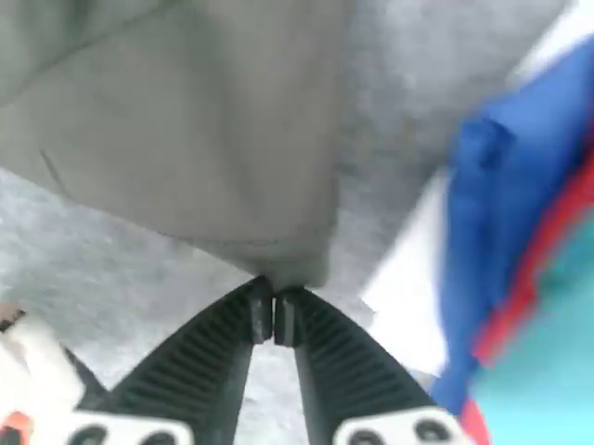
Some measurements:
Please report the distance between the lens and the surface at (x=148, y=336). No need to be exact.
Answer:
8 inches.
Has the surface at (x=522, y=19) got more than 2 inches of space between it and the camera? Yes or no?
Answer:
Yes.
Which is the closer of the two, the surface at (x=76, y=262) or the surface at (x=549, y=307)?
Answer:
The surface at (x=549, y=307).
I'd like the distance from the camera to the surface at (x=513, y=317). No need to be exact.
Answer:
5 inches.
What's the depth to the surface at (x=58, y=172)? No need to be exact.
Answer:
6 inches.
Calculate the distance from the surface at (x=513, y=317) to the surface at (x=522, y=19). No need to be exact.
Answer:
4 inches.
